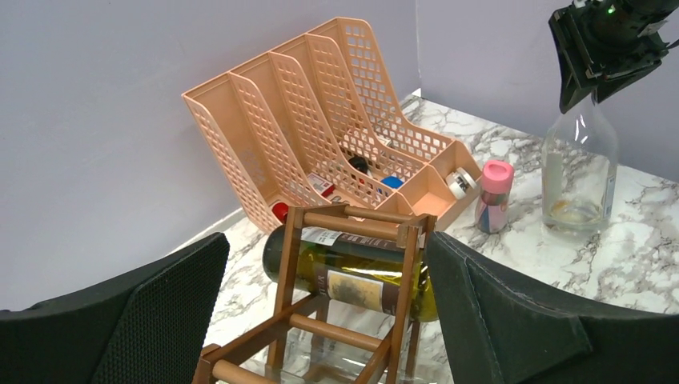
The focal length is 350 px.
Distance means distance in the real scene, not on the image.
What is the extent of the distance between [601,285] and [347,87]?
492mm

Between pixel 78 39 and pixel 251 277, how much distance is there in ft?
1.36

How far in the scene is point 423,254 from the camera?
0.35m

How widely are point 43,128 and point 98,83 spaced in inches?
3.59

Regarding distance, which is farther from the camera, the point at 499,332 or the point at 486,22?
the point at 486,22

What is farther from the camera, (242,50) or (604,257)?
(242,50)

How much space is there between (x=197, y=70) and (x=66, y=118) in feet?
0.63

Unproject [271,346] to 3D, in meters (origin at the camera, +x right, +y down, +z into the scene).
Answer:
(-0.071, 0.151, 0.347)

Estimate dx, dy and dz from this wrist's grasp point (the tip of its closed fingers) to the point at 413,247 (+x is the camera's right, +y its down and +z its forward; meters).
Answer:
(0.068, 0.025, 0.149)

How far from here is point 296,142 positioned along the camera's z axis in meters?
0.69

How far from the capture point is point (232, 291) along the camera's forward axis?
57.5 centimetres

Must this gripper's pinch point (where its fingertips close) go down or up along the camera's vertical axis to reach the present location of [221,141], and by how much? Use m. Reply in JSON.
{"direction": "up", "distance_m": 0.098}

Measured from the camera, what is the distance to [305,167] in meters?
0.73

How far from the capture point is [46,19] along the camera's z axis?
0.41m

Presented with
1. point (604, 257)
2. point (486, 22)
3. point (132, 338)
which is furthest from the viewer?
point (486, 22)

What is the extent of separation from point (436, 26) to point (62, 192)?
797mm

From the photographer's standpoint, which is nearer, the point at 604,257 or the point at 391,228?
the point at 391,228

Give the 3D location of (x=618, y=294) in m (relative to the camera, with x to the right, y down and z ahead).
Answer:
(0.366, 0.131, 0.455)

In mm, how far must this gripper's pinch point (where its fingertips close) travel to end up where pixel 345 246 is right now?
221

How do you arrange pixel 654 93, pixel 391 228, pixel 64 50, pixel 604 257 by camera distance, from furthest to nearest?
pixel 654 93, pixel 604 257, pixel 64 50, pixel 391 228

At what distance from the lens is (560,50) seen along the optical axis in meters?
0.41

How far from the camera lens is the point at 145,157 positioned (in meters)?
0.56

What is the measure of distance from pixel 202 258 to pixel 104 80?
1.600 ft

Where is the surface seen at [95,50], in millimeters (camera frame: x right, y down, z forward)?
(-328, -193, 455)

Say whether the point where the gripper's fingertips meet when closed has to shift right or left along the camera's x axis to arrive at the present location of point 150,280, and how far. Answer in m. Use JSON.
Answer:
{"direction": "left", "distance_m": 0.043}

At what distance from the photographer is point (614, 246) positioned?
0.50 m

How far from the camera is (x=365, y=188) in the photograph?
2.008 feet
